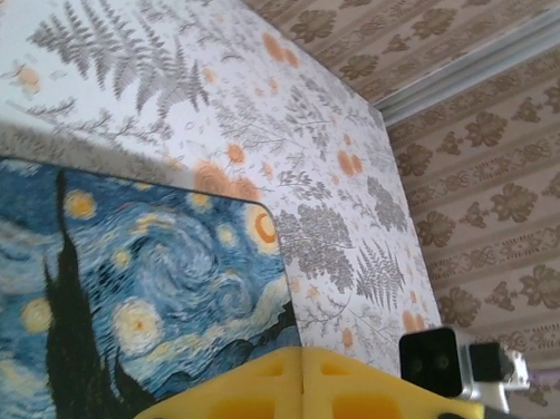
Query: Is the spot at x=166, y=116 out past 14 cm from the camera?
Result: yep
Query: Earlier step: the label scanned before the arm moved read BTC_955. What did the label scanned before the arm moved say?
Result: The scanned label read BTC_955.
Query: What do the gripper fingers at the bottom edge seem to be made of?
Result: Yellow plastic
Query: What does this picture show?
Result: A tilted view past yellow gripper fingers of a mat-like item printed with a swirling night sky, lying on a white surface with grey ferns and orange flowers, with brown patterned wallpaper beyond.
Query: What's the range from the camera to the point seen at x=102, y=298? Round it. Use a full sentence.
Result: Relative to the camera, the point seen at x=102, y=298 sits at a depth of 17 cm.
